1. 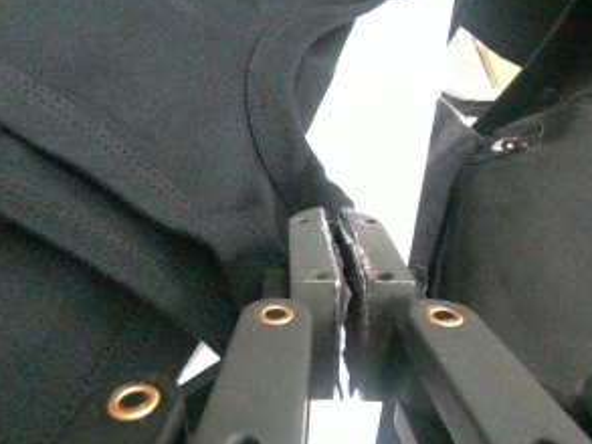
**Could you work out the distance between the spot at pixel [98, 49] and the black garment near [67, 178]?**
The distance of the spot at pixel [98, 49] from the black garment near [67, 178] is about 1.8 inches.

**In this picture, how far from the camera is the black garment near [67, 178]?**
In this image, the depth of the black garment near [67, 178] is roughly 4.4 inches.

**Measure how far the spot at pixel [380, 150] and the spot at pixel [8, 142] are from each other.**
The distance separating the spot at pixel [380, 150] and the spot at pixel [8, 142] is roughly 5.2 inches.

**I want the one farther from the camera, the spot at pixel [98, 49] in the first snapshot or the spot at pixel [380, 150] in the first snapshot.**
Looking at the spot at pixel [98, 49] in the first snapshot and the spot at pixel [380, 150] in the first snapshot, the one further back is the spot at pixel [380, 150] in the first snapshot.

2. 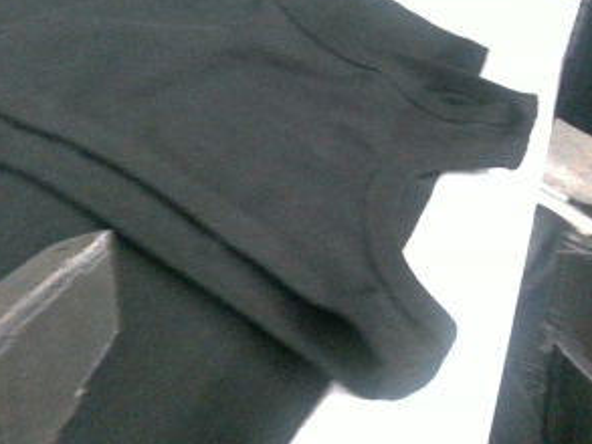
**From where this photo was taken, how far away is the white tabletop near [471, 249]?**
In this image, the depth of the white tabletop near [471, 249] is roughly 8.6 inches.

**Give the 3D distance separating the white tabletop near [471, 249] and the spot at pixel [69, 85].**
The distance from the white tabletop near [471, 249] to the spot at pixel [69, 85] is 8.3 inches.

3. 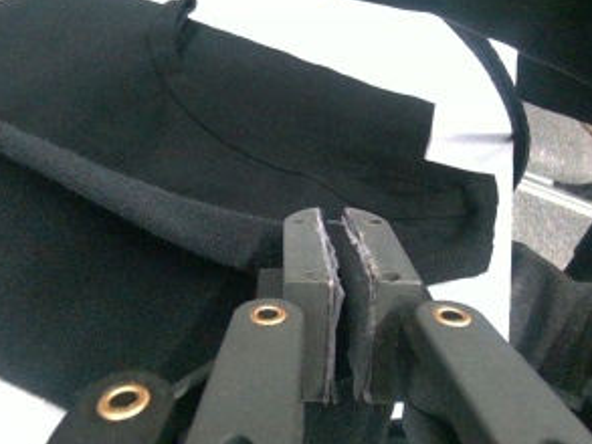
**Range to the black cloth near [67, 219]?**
Seen from the camera, the black cloth near [67, 219] lies at a depth of 7.8 inches.

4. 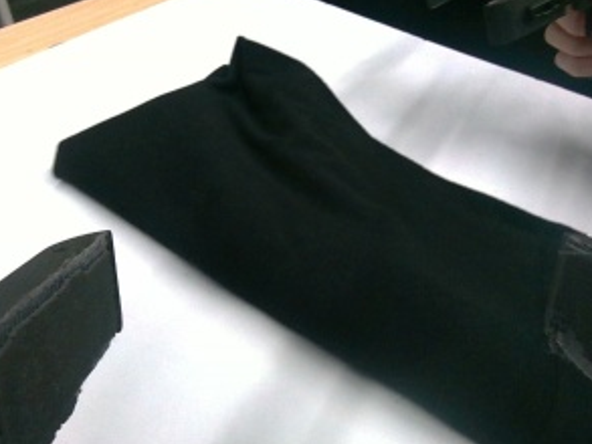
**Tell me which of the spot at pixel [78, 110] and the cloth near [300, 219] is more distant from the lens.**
Checking the spot at pixel [78, 110] against the cloth near [300, 219], the farther from the camera turns out to be the spot at pixel [78, 110].

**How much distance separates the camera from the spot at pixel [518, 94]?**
From the viewpoint of this photo, the spot at pixel [518, 94] is 16.9 inches away.

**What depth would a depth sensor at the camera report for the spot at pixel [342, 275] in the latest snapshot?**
The spot at pixel [342, 275] in the latest snapshot sits 9.7 inches from the camera.

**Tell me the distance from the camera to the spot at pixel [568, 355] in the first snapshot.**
The distance from the camera to the spot at pixel [568, 355] in the first snapshot is 7.9 inches.

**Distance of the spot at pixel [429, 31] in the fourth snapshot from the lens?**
The z-distance from the camera to the spot at pixel [429, 31] in the fourth snapshot is 19.9 inches.

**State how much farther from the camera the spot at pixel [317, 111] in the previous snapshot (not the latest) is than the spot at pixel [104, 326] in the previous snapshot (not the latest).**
Relative to the spot at pixel [104, 326] in the previous snapshot (not the latest), the spot at pixel [317, 111] in the previous snapshot (not the latest) is further back by 4.3 inches.

